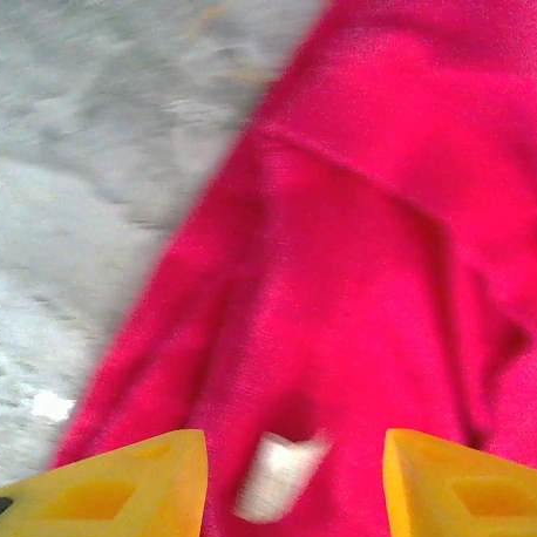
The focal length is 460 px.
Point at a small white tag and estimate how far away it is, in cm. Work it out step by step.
Location: (281, 476)
Opposite edges: (255, 523), (295, 442)
Size in pixels = sqrt((295 - 255)^2 + (523 - 442)^2) = 90 px
True size ≈ 2.7 cm
Depth = focal length * true size / size in pixels = 460 * 2.7 / 90 = 13.8 cm
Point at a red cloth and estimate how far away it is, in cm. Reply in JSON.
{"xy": [400, 235], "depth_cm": 13.3}
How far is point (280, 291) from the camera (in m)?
0.120
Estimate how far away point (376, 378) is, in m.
0.136
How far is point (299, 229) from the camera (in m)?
0.121
